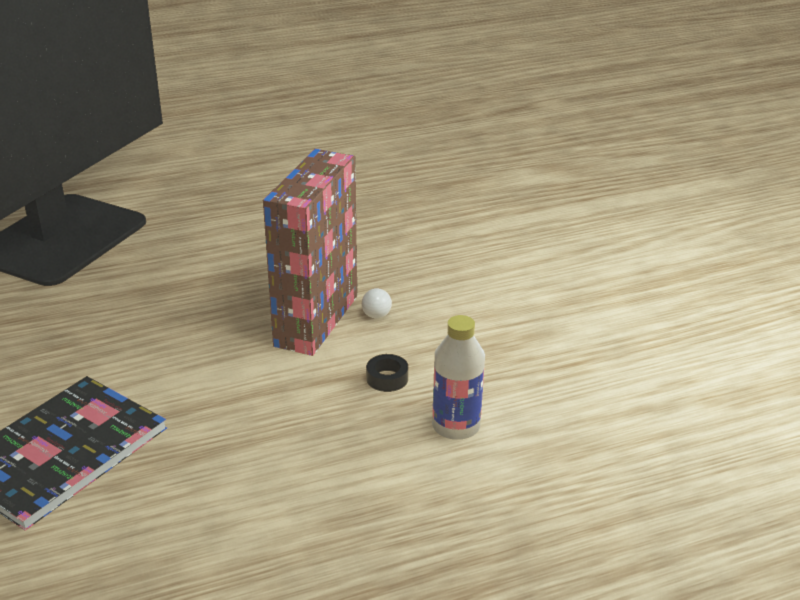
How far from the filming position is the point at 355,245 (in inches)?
55.73

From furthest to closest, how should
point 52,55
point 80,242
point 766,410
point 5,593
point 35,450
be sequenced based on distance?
point 80,242 > point 52,55 > point 766,410 > point 35,450 > point 5,593

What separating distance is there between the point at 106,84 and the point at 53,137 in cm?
12.6

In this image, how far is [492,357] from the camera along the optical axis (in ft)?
4.438

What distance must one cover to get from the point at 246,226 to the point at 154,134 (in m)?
0.381

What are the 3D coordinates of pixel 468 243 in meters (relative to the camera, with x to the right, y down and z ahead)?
(0.102, -0.084, 1.587)

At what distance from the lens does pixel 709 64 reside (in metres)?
2.194

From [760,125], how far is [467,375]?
3.444 feet

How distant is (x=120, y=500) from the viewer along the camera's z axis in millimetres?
1136

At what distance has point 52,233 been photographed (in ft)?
5.160

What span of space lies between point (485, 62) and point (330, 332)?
0.995 m

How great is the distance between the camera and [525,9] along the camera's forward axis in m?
2.469

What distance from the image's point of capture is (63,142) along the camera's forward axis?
152.9 centimetres

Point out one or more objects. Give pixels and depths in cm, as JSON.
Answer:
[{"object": "ball", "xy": [376, 303], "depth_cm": 139.7}, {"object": "box", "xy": [311, 250], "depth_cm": 127.3}]

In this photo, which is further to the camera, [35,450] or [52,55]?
[52,55]

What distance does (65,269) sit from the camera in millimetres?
1498

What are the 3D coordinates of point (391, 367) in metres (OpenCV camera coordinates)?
(-0.011, 0.084, 1.324)

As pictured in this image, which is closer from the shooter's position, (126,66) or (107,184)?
(126,66)
